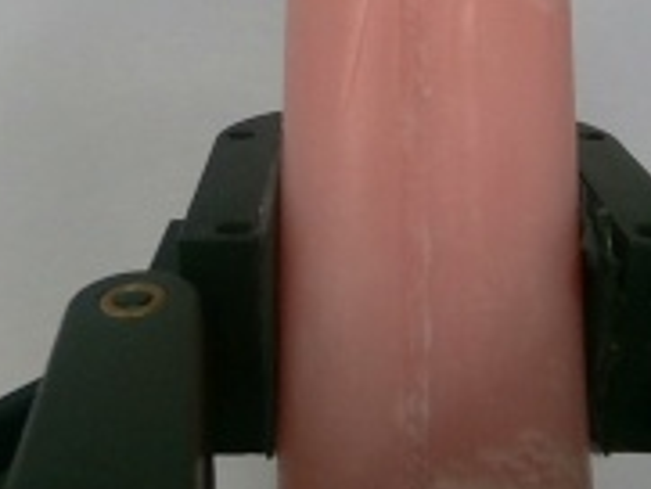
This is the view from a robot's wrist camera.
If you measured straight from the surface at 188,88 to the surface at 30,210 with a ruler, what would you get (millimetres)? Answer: 44
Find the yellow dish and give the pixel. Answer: can't see any yellow dish
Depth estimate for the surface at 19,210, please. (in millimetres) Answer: 175
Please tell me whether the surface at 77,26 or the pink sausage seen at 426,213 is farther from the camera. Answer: surface at 77,26
